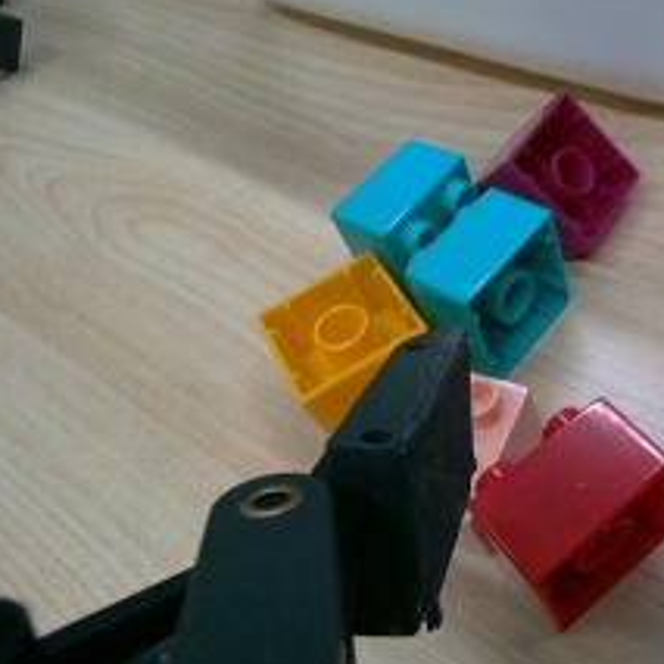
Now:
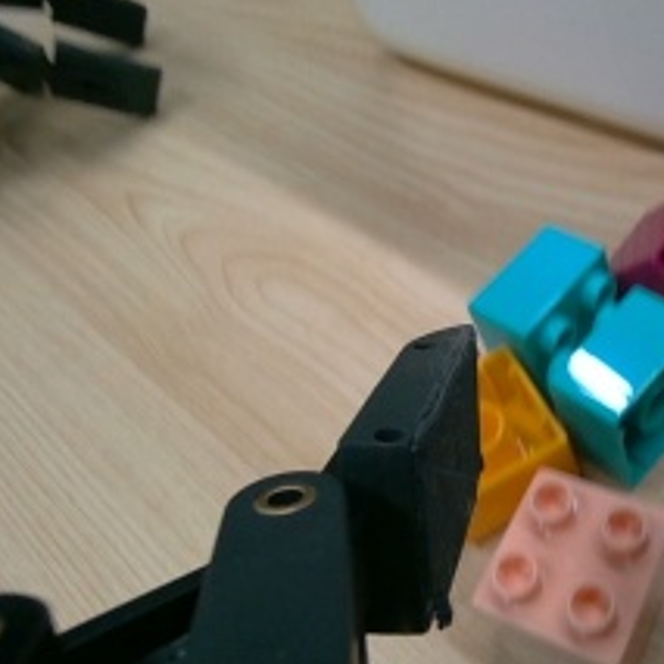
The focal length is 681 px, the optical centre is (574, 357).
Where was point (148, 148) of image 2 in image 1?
[10, 102]
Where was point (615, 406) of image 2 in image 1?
[467, 289]
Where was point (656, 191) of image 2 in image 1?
[527, 121]
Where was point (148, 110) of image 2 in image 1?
[10, 66]
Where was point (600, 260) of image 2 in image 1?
[459, 167]
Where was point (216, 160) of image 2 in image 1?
[86, 111]
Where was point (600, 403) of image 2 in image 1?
[452, 287]
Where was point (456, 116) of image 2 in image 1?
[335, 62]
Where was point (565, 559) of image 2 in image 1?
hidden
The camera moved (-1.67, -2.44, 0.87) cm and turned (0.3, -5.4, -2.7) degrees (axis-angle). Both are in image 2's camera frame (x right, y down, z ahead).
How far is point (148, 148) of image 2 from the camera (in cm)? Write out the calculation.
Same point in image 1: (10, 102)
Lens distortion: too large to triangulate
Depth by eye ≈ 29.8 cm
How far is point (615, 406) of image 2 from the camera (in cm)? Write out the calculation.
Same point in image 1: (467, 289)
Lens distortion: small
Without the rotation = (467, 289) rotated by (-0.3, 5.4, 2.7) degrees = (535, 290)
Shift in y = 290 - 406 = -116 px
Pixels from centre = 290 - 357 = -67 px
Depth = (focal length * move down - pixels from centre * move ahead) / shift = (681 * (-2.44) - (-67) * 0.87) / (-116) = (-1661.64 - (-58.29)) / (-116) = -1603.35 / (-116) = 13.8 cm
